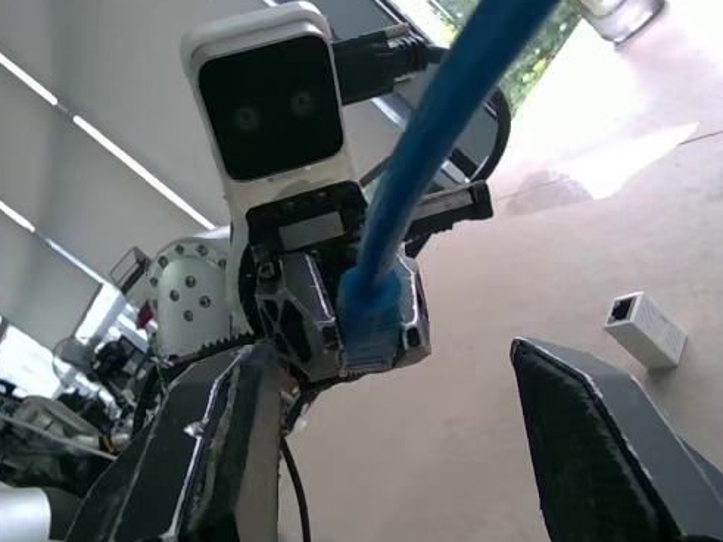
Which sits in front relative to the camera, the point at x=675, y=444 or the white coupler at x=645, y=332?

the point at x=675, y=444

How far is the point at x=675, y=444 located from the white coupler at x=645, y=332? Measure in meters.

about 0.232 m

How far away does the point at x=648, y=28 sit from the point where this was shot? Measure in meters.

about 0.621 m

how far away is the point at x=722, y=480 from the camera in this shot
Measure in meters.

about 0.065 m

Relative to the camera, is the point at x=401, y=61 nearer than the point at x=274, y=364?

nope

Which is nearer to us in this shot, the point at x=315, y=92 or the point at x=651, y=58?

the point at x=315, y=92

